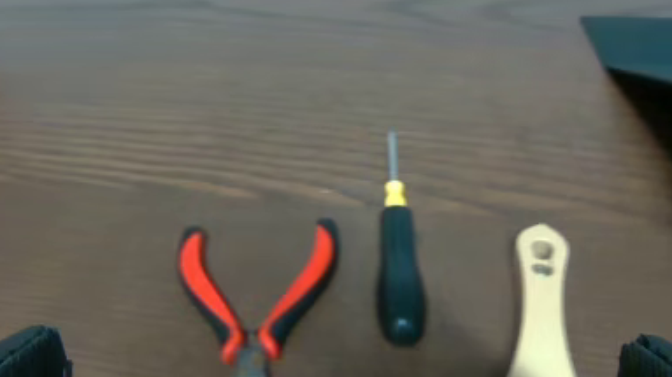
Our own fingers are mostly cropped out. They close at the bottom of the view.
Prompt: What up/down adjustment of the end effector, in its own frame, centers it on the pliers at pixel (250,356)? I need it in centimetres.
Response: 11.7cm down

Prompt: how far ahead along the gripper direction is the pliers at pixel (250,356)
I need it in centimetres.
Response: 11.8cm

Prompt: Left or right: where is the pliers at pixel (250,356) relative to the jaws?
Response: left

